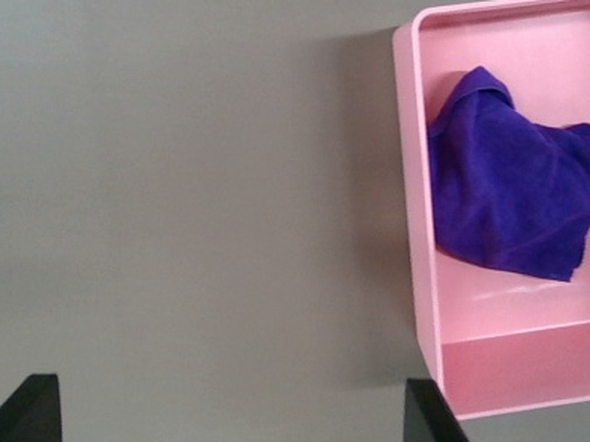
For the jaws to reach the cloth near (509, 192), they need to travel 21.1 cm right, 0.8 cm up and 33.6 cm forward.
